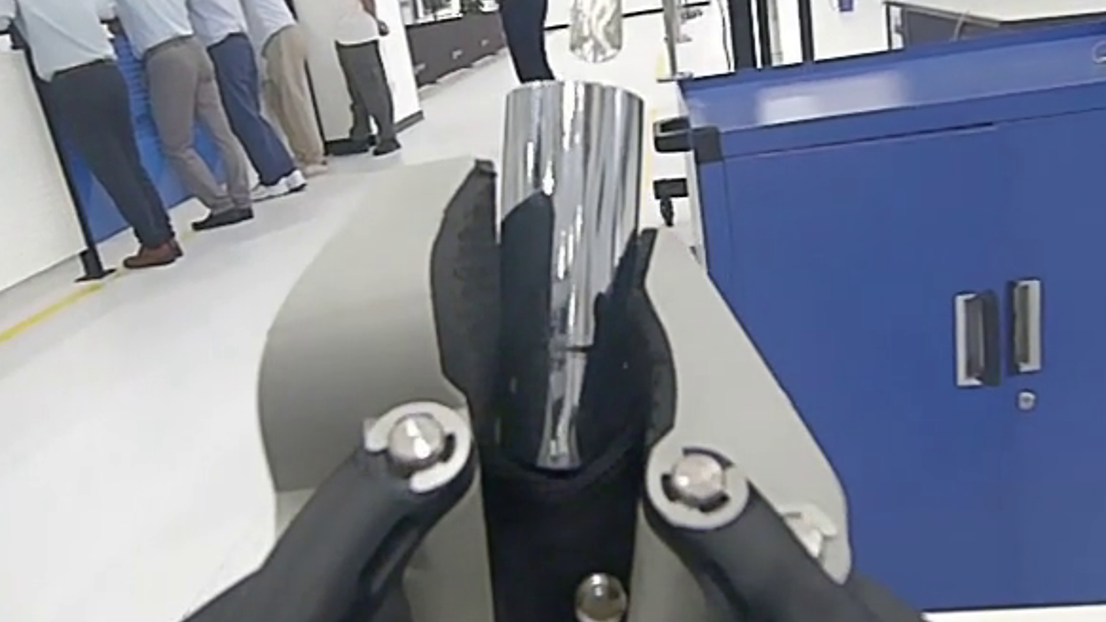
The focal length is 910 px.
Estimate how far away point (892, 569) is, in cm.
112.0
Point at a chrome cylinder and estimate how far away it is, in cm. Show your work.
Pixel: (571, 145)
Edge pixels: (557, 469), (575, 85)
Size in the image = √((575 - 557)² + (469 - 85)²) = 384 px
Physical size ≈ 4.9 cm
Depth = focal length · physical size / size in the image = 910 · 4.9 / 384 = 11.6 cm
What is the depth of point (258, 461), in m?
2.15
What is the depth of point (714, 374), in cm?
10.3
